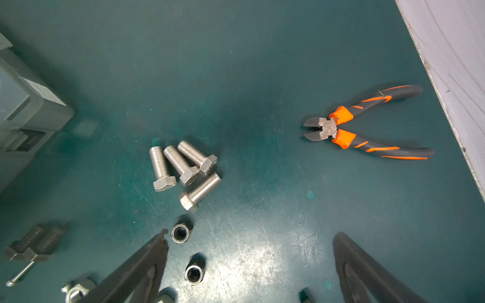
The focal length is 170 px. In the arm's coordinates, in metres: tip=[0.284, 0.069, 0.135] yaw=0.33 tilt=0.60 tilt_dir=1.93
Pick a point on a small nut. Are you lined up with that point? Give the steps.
Small nut: at (182, 228)
Spot straight below the gripper: (250, 201)
Offset right in the picture ≈ -0.085 m
Offset up in the picture ≈ -0.030 m
Picture right, in the arm's axes = (cos(yaw), sin(yaw)) = (cos(0.33), sin(0.33)) = (0.946, 0.324)
Picture up, in the arm's axes = (-sin(yaw), cos(yaw)) = (-0.324, 0.946)
Move = offset right × picture right + offset up × picture up = -0.085 × (0.946, 0.324) + (-0.030) × (-0.324, 0.946) = (-0.071, -0.056) m
New position = tip + move = (0.284, 0.069) + (-0.071, -0.056) = (0.213, 0.013) m
Distance to move = √((-0.071)² + (-0.056)²) = 0.090 m
Lined up (within 0.02 m)? 0.090 ≥ 0.02, so no
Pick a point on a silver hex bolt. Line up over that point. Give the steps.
Silver hex bolt: at (187, 172)
Spot straight below the gripper: (250, 201)
Offset right in the picture ≈ -0.074 m
Offset up in the picture ≈ 0.036 m
Picture right, in the arm's axes = (cos(yaw), sin(yaw)) = (cos(0.33), sin(0.33)) = (0.946, 0.324)
Picture up, in the arm's axes = (-sin(yaw), cos(yaw)) = (-0.324, 0.946)
Move = offset right × picture right + offset up × picture up = -0.074 × (0.946, 0.324) + 0.036 × (-0.324, 0.946) = (-0.082, 0.010) m
New position = tip + move = (0.284, 0.069) + (-0.082, 0.010) = (0.202, 0.079) m
Distance to move = √((-0.082)² + 0.010²) = 0.083 m
Already lined up (within 0.02 m)? 0.083 ≥ 0.02, so no
